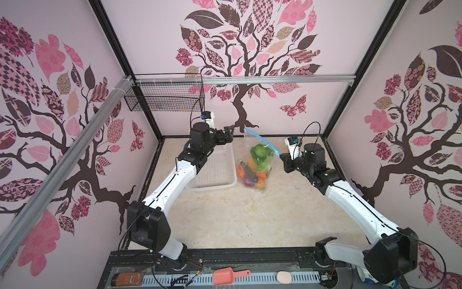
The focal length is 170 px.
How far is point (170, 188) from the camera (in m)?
0.487
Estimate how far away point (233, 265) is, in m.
0.751
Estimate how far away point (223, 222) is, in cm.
87.2
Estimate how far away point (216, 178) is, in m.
1.021
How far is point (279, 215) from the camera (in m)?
0.887
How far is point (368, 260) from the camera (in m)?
0.445
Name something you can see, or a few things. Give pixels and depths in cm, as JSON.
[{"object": "black base rail", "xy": [306, 260], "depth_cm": 74.8}]
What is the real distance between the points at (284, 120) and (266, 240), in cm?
75.2
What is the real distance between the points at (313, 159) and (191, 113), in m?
0.437
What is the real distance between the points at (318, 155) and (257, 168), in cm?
31.8
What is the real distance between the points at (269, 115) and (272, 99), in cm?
12.8
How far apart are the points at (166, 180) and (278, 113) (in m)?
0.873
